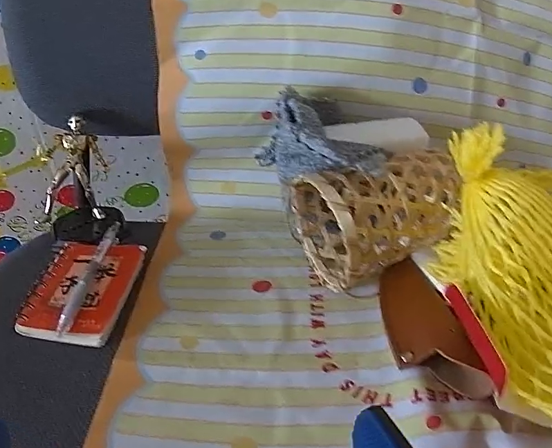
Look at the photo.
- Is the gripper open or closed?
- It isn't clear from the photo whether the gripper is open or closed.
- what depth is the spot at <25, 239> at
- 606 mm
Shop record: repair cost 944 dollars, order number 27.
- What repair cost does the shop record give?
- 944 dollars
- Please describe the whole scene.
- A dark grey chair on the left holds a small metallic figurine, an orange spiral notebook and a pen. Beside it, a striped cover with colourful dots has a woven cylinder with grey fabric on it, a brown item and a bundle of bright yellow netting or yarn.
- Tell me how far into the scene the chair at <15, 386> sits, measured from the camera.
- 234 mm
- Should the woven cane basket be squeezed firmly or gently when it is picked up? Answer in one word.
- Gently
